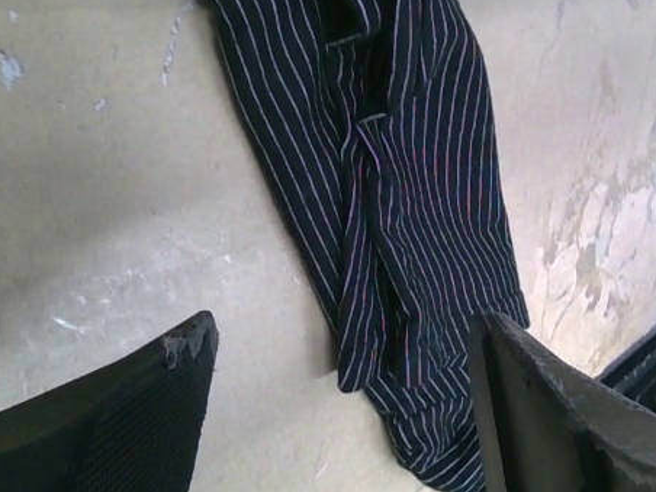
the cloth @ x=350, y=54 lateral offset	left 5 mm
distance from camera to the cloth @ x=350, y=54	212 mm
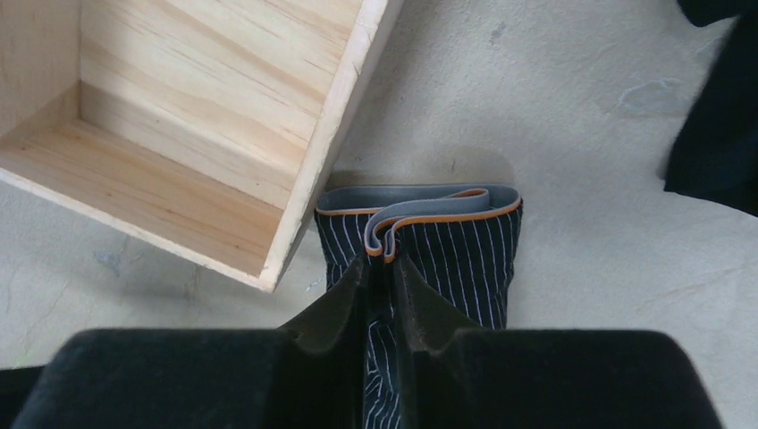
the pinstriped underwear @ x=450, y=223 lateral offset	right 26 mm
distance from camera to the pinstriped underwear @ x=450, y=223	149 mm
